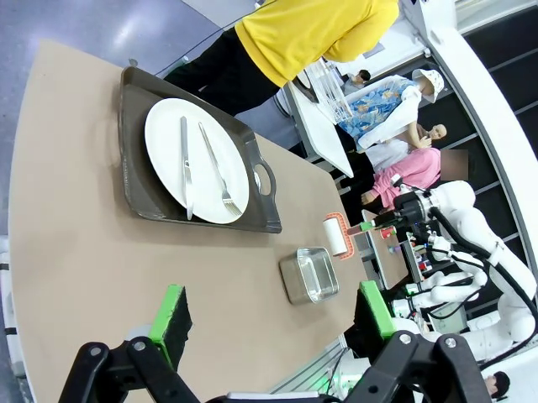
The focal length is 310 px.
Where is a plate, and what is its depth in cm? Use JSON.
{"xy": [163, 142], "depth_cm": 48.0}
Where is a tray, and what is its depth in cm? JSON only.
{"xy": [143, 90], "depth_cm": 49.2}
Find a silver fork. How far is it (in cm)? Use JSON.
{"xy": [232, 207], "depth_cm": 56.6}
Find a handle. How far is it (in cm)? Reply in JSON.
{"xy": [208, 144], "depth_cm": 58.6}
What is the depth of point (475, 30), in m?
3.644
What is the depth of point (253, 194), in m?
0.685
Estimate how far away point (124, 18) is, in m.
1.732
